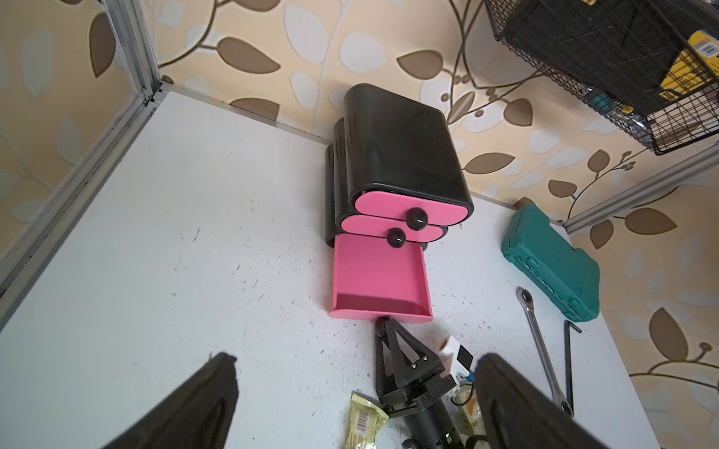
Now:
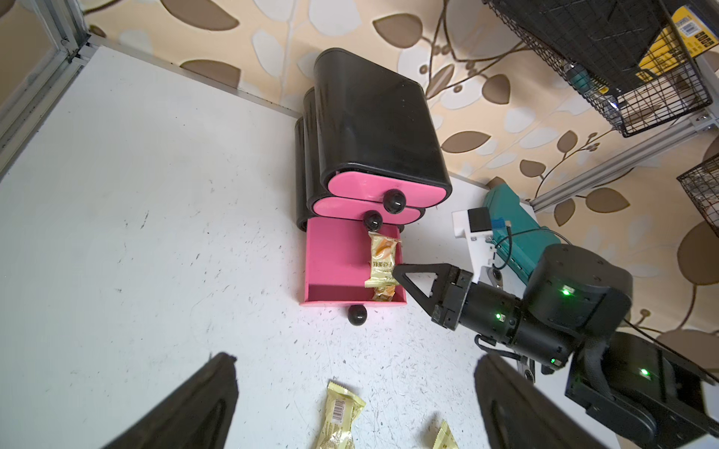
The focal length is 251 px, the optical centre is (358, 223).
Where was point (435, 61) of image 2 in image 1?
[455, 89]
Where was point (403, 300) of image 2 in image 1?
[429, 314]
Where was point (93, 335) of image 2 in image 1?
[152, 332]
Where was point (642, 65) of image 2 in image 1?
[664, 85]
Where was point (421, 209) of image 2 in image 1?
[444, 227]
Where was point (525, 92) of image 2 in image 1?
[548, 114]
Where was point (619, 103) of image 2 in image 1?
[646, 122]
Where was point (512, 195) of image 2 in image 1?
[541, 216]
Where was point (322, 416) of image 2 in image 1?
[346, 427]
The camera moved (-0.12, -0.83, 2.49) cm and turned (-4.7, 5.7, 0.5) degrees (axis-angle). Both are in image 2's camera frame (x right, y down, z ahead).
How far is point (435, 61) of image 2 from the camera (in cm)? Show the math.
Match in image 1: (455, 89)
Lens distortion: small, but non-square pixels can throw off triangulation
Estimated depth ≈ 46.7 cm
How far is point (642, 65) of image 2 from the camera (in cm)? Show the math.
Match in image 1: (664, 85)
Lens distortion: small, but non-square pixels can throw off triangulation
Estimated depth ≈ 29.6 cm
